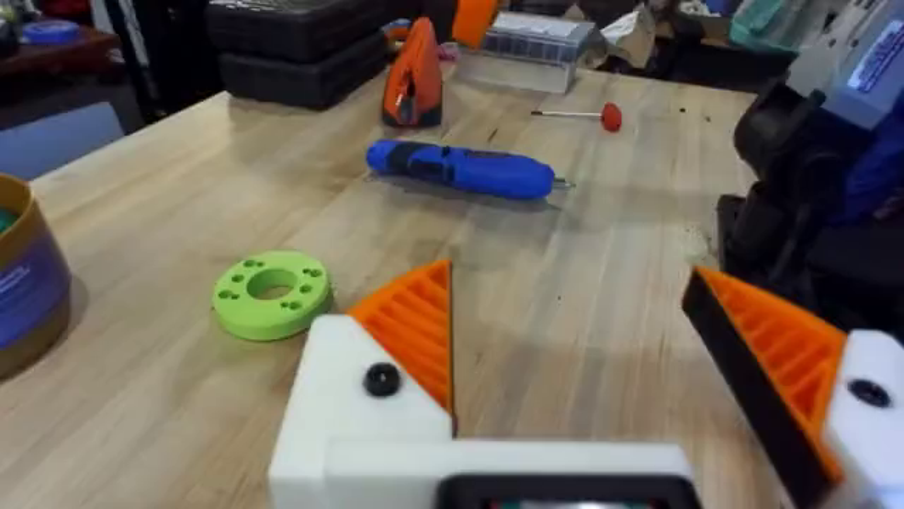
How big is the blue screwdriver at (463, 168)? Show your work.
Physical span ~ 23.0 cm
Opposite edges: (367, 152), (570, 186)
Span in pixels = sqrt((570 - 367)**2 + (186 - 152)**2) = 206 px
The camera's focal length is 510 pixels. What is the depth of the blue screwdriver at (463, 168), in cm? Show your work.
Depth = focal length * physical span / span in pixels = 510 * 23.0 / 206 = 56.9 cm
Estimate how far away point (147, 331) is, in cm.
38.5
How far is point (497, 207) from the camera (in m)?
0.542
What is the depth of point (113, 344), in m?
0.375
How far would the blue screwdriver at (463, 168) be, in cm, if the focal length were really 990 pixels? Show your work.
Depth = focal length * physical span / span in pixels = 990 * 23.0 / 206 = 110.5 cm
